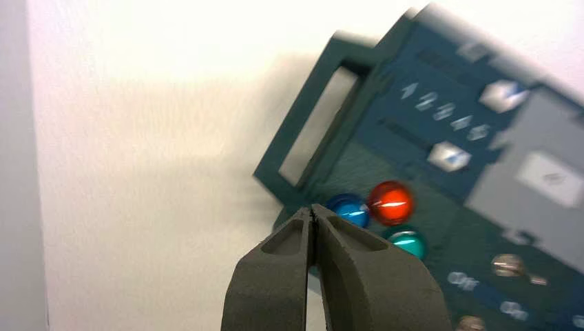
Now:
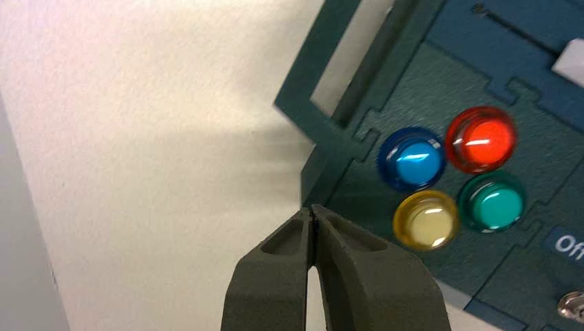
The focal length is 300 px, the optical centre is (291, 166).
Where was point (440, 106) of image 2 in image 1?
[362, 180]
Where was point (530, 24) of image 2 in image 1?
[413, 133]
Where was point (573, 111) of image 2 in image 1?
[446, 186]
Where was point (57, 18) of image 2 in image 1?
[96, 105]
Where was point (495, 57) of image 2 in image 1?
[395, 151]
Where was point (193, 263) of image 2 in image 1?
[177, 304]
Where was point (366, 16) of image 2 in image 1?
[321, 115]
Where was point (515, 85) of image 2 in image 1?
[409, 169]
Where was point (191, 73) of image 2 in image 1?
[192, 148]
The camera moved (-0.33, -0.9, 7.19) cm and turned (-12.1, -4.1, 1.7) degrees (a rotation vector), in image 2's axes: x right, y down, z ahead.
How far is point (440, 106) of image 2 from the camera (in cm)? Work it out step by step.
Same point in image 1: (362, 180)
Lens distortion: small
Without the rotation = (362, 180) rotated by (12.1, 4.1, -1.7) degrees = (386, 113)
Disparity in x = 386 - 440 = -54 px
Pixels from centre = 386 - 291 = 95 px
Depth = (focal length * move right - pixels from centre * move ahead) / disparity = (300 * (-0.33) - 95 * 7.19) / (-54) = (-99 - 683.05) / (-54) = -782.05 / (-54) = 14.5 cm
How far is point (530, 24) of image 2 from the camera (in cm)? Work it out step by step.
Same point in image 1: (413, 133)
Lens distortion: small
Without the rotation = (413, 133) rotated by (12.1, 4.1, -1.7) degrees = (444, 60)
Disparity in x = 444 - 530 = -86 px
Pixels from centre = 444 - 291 = 153 px
Depth = (focal length * move right - pixels from centre * move ahead) / disparity = (300 * (-0.33) - 153 * 7.19) / (-86) = (-99 - 1100.07) / (-86) = -1199.07 / (-86) = 13.9 cm
